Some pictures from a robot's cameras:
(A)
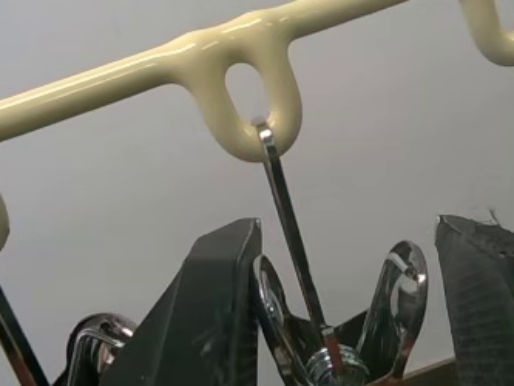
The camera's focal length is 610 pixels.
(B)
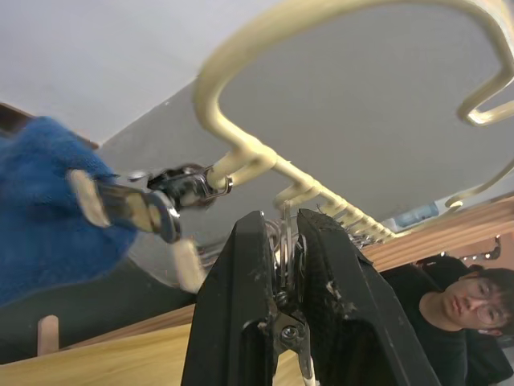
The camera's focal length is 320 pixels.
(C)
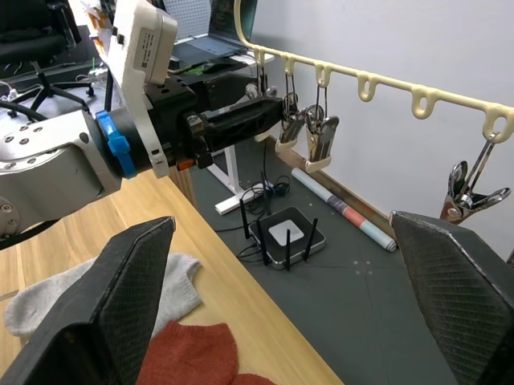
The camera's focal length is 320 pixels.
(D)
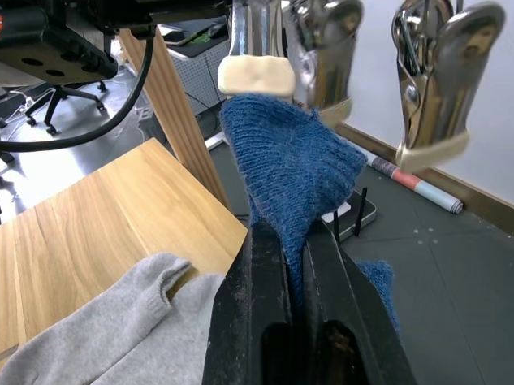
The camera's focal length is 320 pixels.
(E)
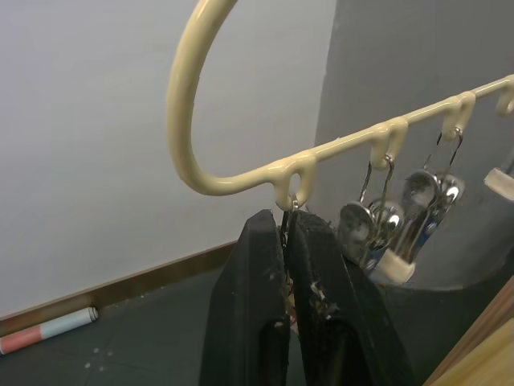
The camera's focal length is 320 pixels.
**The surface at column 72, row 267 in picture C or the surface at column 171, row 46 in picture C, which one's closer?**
surface at column 171, row 46 in picture C

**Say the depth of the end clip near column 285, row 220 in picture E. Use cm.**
9.5

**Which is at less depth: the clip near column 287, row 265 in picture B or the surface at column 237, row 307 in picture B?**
surface at column 237, row 307 in picture B

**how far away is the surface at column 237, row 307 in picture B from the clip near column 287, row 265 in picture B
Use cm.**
2.6

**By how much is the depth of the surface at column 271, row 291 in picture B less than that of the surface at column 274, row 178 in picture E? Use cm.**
3.1

